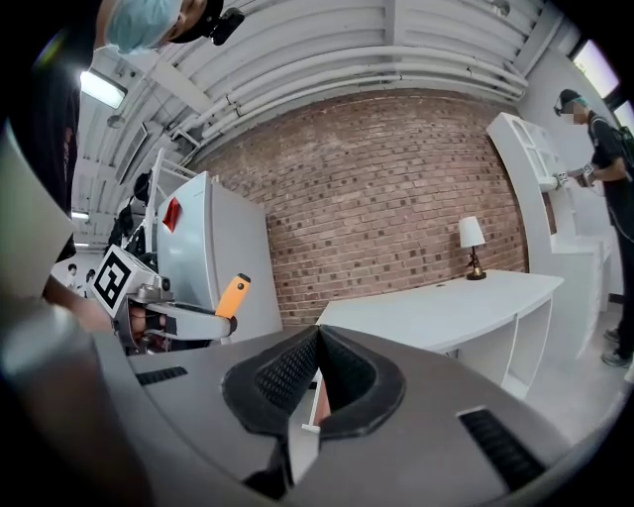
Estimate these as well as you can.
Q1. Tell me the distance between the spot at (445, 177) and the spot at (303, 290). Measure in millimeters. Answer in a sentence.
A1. Measured point to point, the spot at (445, 177) and the spot at (303, 290) are 1411 mm apart.

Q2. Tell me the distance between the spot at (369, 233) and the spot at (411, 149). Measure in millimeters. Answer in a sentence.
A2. Measured point to point, the spot at (369, 233) and the spot at (411, 149) are 797 mm apart.

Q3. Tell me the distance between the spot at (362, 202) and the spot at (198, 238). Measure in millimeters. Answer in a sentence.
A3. Measured point to point, the spot at (362, 202) and the spot at (198, 238) are 1010 mm apart.

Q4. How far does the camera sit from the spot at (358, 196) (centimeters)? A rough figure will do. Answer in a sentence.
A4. From the lens, the spot at (358, 196) is about 104 cm away.

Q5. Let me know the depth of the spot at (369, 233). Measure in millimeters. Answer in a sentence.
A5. The spot at (369, 233) has a depth from the camera of 1010 mm.

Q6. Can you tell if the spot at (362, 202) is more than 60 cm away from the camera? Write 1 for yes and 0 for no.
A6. 1

